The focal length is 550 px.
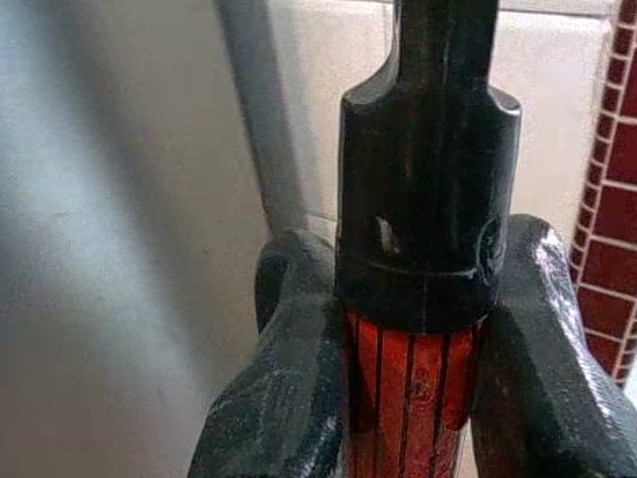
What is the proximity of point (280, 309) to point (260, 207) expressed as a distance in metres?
0.456

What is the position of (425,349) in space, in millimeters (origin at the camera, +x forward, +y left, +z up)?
(73, -14, -15)

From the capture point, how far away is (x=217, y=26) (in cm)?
44.4

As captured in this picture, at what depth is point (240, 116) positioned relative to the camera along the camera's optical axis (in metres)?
0.483

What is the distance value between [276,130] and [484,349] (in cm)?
56.1

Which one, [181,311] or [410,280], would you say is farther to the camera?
[181,311]

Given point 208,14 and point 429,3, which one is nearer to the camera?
point 429,3

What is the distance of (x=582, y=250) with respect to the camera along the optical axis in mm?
443

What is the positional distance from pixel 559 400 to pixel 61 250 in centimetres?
37.4

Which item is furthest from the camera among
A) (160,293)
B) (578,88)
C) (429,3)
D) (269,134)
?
(269,134)

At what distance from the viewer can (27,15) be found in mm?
327

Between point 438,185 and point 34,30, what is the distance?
1.113ft

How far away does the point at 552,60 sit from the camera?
1.286ft

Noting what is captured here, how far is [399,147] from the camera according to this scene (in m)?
0.064

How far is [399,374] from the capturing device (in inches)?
2.99

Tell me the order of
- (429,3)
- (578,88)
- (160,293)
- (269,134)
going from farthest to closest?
1. (269,134)
2. (160,293)
3. (578,88)
4. (429,3)

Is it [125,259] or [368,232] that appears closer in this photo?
[368,232]

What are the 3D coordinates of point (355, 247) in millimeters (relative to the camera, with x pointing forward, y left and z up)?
(72, -5, -1)

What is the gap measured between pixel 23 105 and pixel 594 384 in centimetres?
35.4

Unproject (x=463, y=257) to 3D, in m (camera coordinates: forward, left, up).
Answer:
(0.067, -0.018, -0.002)

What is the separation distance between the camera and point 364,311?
0.243 feet

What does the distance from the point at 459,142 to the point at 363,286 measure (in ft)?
0.075

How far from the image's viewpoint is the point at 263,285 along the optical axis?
0.105 metres
